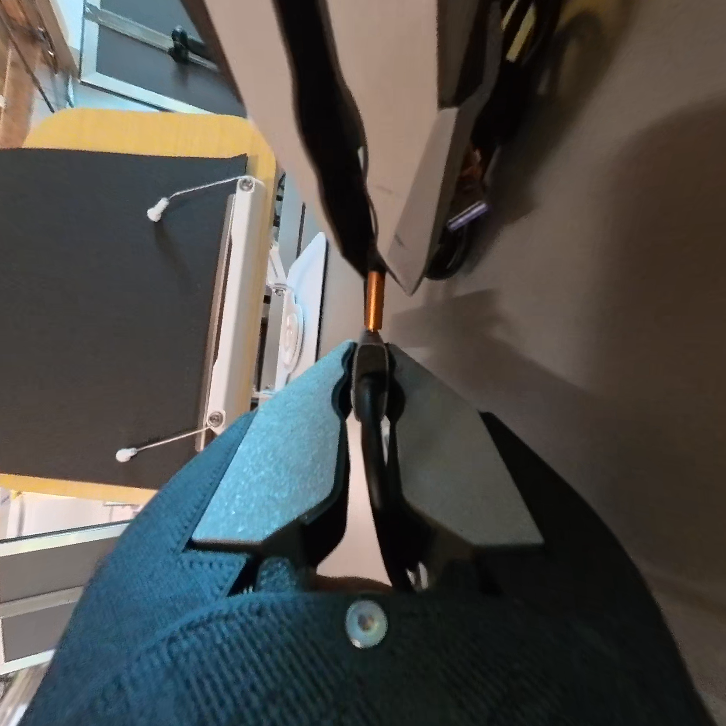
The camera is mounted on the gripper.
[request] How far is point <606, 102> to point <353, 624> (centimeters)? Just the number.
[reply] 16.7
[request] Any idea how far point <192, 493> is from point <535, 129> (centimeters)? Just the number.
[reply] 17.9
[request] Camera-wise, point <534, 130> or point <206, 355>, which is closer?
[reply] point <534, 130>
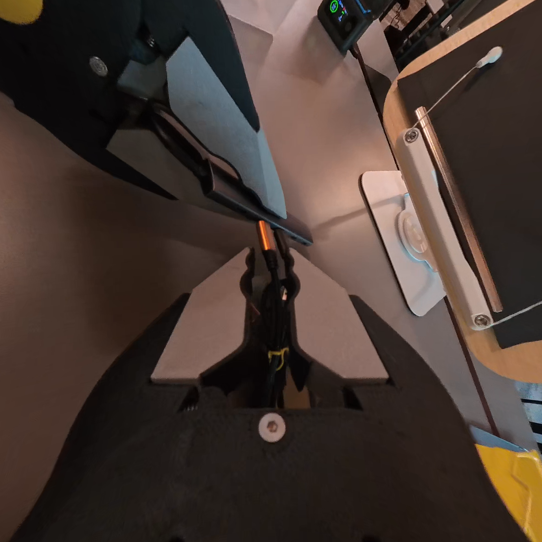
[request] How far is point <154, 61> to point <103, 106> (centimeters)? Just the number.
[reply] 3.0
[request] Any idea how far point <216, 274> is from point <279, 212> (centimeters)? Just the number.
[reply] 7.0
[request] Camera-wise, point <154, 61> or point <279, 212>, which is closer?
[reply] point <154, 61>
